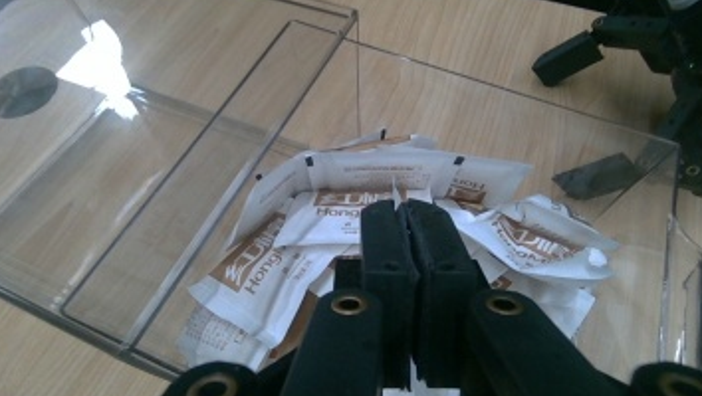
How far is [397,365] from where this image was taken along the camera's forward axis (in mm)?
80

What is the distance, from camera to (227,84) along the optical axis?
315mm

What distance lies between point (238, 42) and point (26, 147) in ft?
0.534

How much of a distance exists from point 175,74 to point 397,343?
0.989ft

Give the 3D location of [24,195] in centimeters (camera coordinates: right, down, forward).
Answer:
(-20.3, -0.2, 26.9)

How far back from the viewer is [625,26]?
10.24 inches

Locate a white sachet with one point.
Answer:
[371,198]

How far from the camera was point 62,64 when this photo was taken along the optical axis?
1.083 ft

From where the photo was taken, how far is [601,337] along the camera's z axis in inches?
6.33

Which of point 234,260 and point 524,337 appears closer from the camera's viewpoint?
point 524,337

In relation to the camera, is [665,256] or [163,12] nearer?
[665,256]

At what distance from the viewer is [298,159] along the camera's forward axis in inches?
7.43

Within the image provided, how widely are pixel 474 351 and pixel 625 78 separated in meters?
0.324

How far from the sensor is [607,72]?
315 mm

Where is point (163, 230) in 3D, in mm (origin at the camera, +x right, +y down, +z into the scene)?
(-110, 19, 254)

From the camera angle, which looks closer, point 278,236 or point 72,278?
point 278,236

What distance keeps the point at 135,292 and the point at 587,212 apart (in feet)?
0.806

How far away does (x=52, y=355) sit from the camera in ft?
0.715
